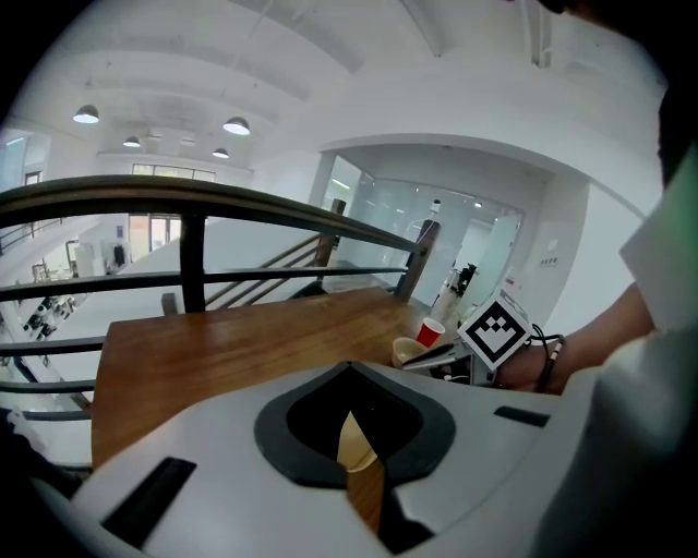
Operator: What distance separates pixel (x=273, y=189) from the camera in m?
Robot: 3.82
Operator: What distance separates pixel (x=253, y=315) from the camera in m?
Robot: 0.37
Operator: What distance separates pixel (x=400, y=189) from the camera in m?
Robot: 3.46
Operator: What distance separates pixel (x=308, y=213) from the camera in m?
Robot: 0.49
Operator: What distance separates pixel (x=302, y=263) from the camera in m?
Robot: 2.37
